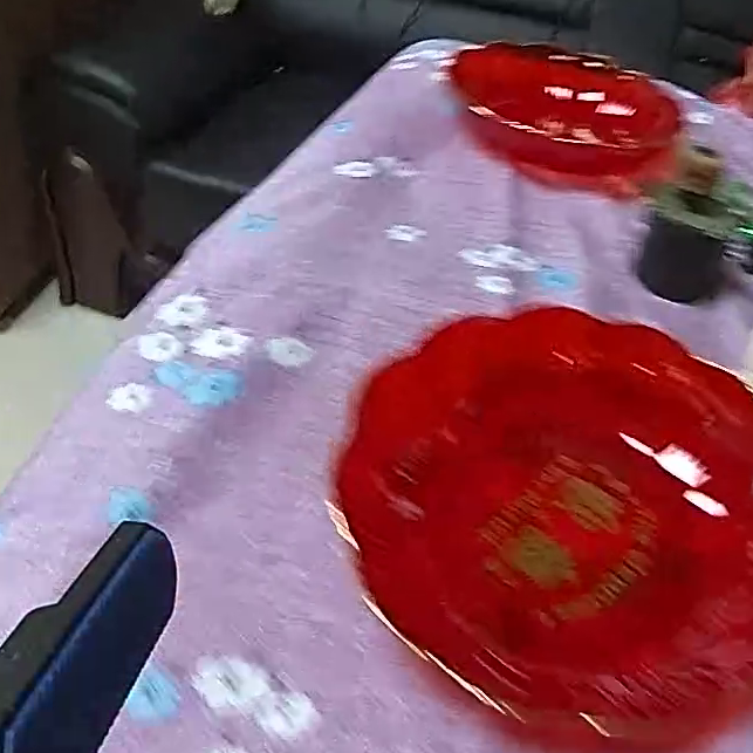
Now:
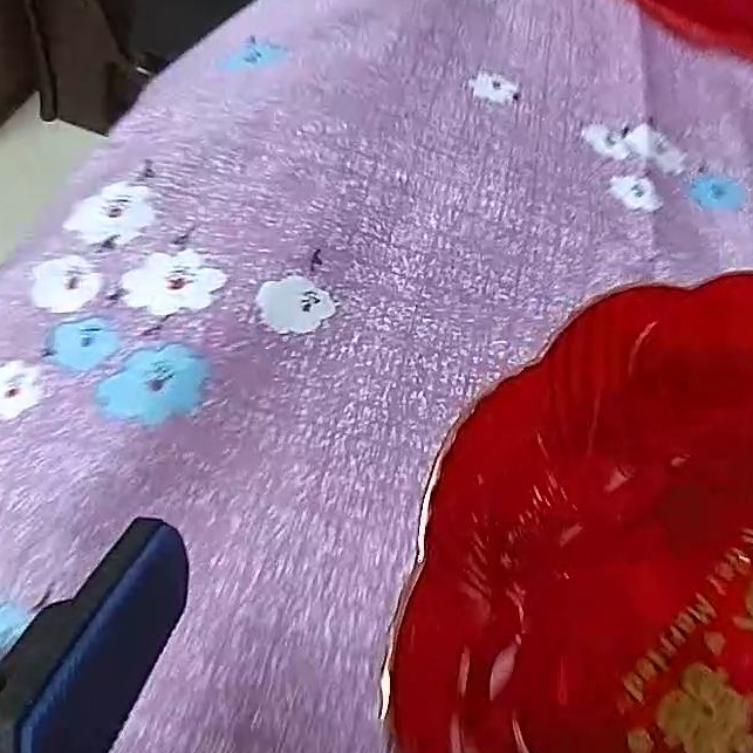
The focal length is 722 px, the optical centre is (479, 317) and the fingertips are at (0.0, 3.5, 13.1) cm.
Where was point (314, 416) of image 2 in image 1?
[304, 404]
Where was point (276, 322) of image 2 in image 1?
[279, 359]
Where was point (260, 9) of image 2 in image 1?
[251, 199]
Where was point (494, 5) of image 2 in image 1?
[408, 180]
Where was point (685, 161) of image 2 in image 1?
[534, 263]
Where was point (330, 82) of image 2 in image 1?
[300, 237]
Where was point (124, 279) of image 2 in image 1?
[190, 343]
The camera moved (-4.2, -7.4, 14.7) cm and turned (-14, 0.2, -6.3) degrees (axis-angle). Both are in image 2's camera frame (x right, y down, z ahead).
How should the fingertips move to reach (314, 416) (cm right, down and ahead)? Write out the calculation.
Same point in image 1: (304, 404)
Lens distortion: small
With the camera's turn undone = (304, 404) rotated by (14, -0.2, 6.3) degrees = (302, 207)
Parallax in y = 207 - 416 = -209 px
Pixels from centre = 207 - 317 = -110 px
Depth = (focal length * move down - pixels from centre * move ahead) / parallax = (722 * (-7.4) - (-110) * 14.7) / (-209) = (-5342.8 - (-1617)) / (-209) = -3725.8 / (-209) = 17.8 cm
Right of the camera = (x - centre x) * depth / focal length = (314 - 479) * 17.8 / 722 = -4.1 cm
Down from the camera = (y - centre y) * depth / focal length = (416 - 317) * 17.8 / 722 = 2.4 cm
From the fingertips = (right, down, depth) - fingertips = (-4.1, 2.4, 17.8) - (0.0, 3.5, 13.1) = (-4.1, -1.1, 4.7) cm
Between the fingers? no
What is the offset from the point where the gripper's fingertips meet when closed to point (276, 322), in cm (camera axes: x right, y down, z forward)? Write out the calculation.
Same point in image 1: (279, 359)
Lens distortion: small
With the camera's turn undone = (279, 359) rotated by (14, -0.2, 6.3) degrees = (279, 158)
Parallax in y = 158 - 322 = -164 px
Pixels from centre = 158 - 317 = -159 px
Depth = (focal length * move down - pixels from centre * move ahead) / parallax = (722 * (-7.4) - (-159) * 14.7) / (-164) = (-5342.8 - (-2337.3)) / (-164) = -3005.5 / (-164) = 18.3 cm
Right of the camera: about -5.3 cm
Down from the camera: about 0.1 cm
From the fingertips = (right, down, depth) - fingertips = (-5.3, 0.1, 18.3) - (0.0, 3.5, 13.1) = (-5.3, -3.4, 5.2) cm
Between the fingers? no
